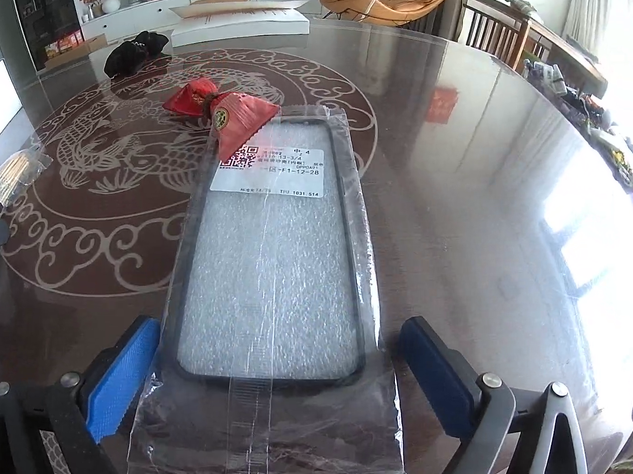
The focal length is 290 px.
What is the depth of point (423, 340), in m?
0.090
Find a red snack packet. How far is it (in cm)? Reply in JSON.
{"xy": [189, 100], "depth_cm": 19.7}
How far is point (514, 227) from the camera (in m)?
0.148
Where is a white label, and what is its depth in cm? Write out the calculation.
Pixel: (256, 169)
Edges: (218, 167), (323, 174)
Apparent span = sqrt((323 - 218)^2 + (174 - 167)^2) = 105 px
Real span: about 5.8 cm
Depth = focal length * real span / apparent span = 290 * 5.8 / 105 = 16.0 cm
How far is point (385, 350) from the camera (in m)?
0.109
